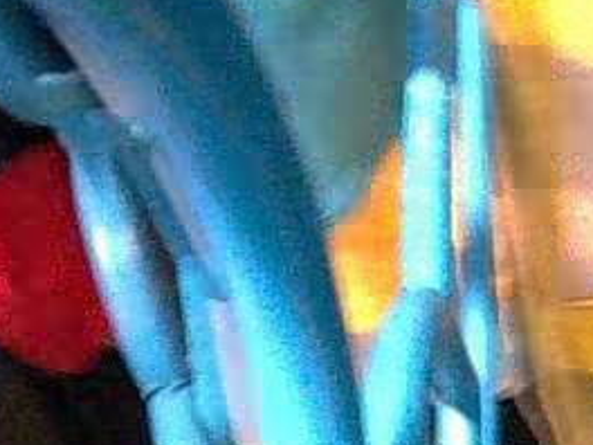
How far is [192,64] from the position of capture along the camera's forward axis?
5.1cm

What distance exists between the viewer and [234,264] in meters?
0.052

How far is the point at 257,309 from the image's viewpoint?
54mm

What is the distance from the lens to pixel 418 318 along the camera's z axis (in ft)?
0.312

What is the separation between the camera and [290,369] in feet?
0.181
